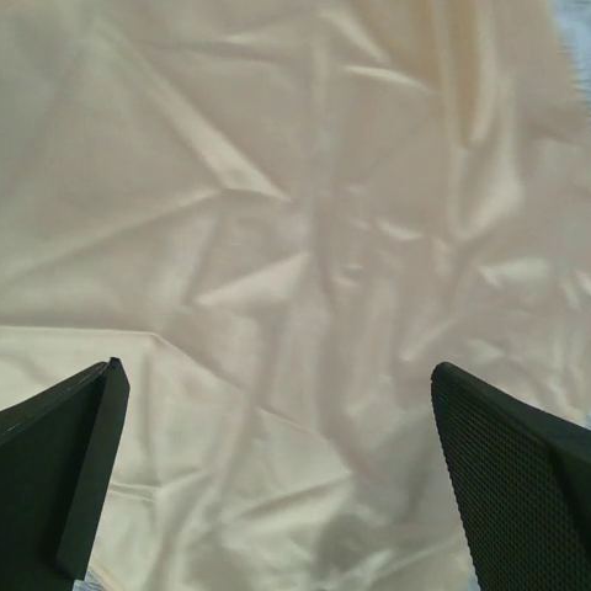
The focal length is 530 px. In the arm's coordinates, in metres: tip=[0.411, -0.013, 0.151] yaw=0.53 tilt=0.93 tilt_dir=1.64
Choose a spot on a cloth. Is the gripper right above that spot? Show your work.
Cloth: pixel (267, 197)
Going straight down, the gripper lands at: (142, 321)
Gap right in the picture ≈ 0.069 m
Gap up in the picture ≈ 0.065 m
Picture right, in the arm's axes = (cos(yaw), sin(yaw)) = (cos(0.53), sin(0.53)) = (0.863, 0.506)
Picture up, in the arm's axes = (-sin(yaw), cos(yaw)) = (-0.506, 0.863)
Move = gap right * picture right + gap up * picture up = 0.069 * (0.863, 0.506) + 0.065 * (-0.506, 0.863) = (0.027, 0.091) m
Goal = tip + move = (0.411, -0.013) + (0.027, 0.091) = (0.438, 0.078) m
Distance to move = sqrt(0.027^2 + 0.091^2) = 0.095 m
Lined up (within 0.02 m)? 0.095 >= 0.02, so no
